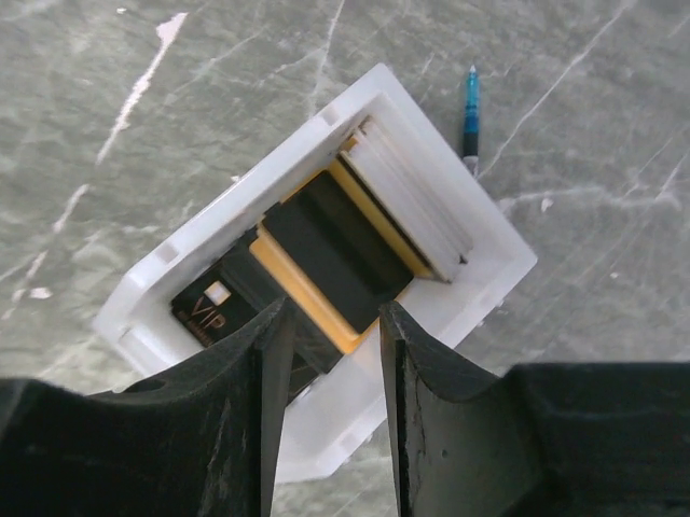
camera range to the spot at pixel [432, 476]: 64 mm
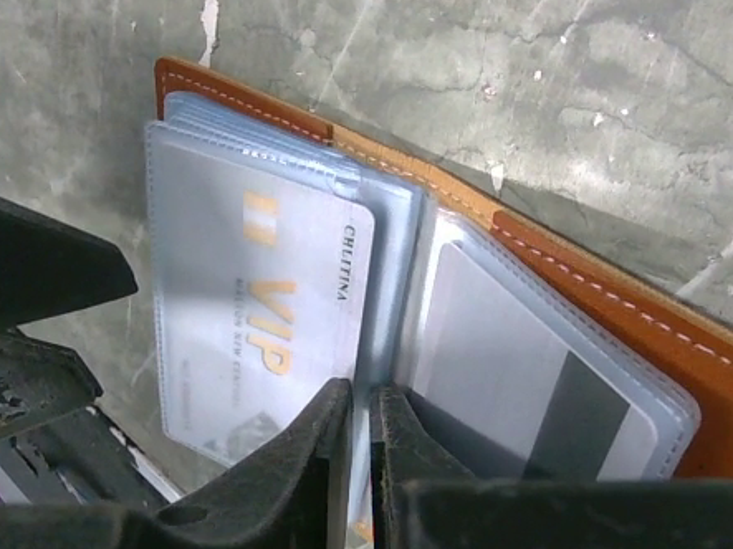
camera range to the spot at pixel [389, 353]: 141 mm
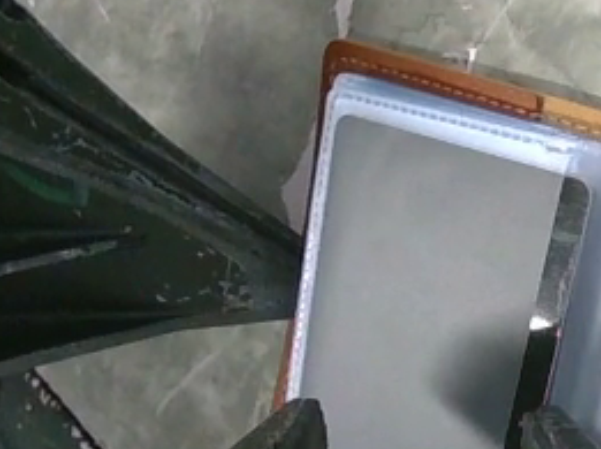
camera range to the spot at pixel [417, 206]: 161 mm
